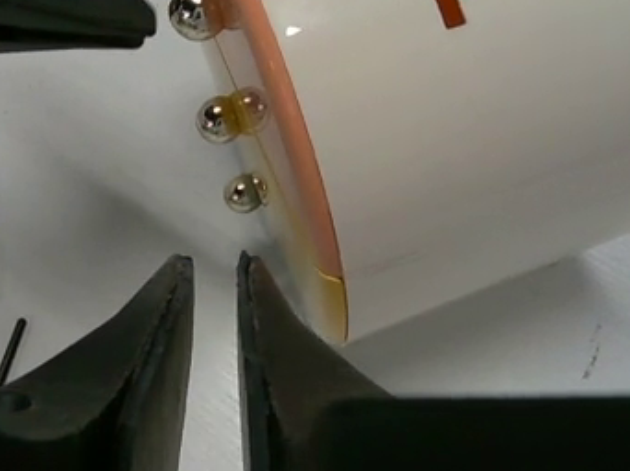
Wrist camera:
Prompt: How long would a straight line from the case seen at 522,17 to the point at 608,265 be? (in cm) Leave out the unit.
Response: 24.3

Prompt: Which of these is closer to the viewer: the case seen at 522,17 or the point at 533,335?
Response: case seen at 522,17

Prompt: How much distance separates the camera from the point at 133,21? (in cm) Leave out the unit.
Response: 29.3

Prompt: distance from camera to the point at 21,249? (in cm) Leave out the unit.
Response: 46.8

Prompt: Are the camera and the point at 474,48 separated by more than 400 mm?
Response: no

